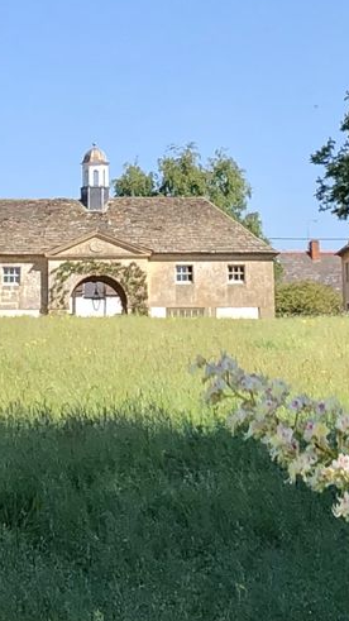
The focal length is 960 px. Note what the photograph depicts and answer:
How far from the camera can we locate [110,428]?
25.7 ft

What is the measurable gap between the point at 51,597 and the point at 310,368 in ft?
27.1

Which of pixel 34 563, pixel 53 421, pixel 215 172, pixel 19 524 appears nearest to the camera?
pixel 34 563

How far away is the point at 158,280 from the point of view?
4775 centimetres

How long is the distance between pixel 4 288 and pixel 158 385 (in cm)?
3774

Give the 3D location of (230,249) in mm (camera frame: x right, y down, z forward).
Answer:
(2754, -2962, 47213)

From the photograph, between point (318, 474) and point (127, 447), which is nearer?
point (318, 474)

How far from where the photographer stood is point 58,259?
1833 inches

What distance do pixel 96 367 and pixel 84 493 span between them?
626cm

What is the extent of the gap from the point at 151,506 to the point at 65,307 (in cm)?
4184

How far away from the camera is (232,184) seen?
63.8 m

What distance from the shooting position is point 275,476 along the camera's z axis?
6217 millimetres

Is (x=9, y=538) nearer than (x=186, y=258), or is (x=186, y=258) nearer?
(x=9, y=538)

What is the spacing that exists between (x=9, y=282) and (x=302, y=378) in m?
37.4

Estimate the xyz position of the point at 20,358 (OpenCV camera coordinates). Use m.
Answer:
(-2.13, 0.67, 13.36)

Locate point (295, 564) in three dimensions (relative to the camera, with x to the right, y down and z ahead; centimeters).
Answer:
(57, 121, 455)

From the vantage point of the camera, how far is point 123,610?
398cm

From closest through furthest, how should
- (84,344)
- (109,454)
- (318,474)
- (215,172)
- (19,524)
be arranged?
(318,474) → (19,524) → (109,454) → (84,344) → (215,172)

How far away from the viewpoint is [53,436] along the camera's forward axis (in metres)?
7.58

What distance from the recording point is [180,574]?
14.7 feet

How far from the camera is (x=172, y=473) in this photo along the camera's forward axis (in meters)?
6.62

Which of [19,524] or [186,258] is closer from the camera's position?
[19,524]

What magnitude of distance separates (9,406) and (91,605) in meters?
5.41
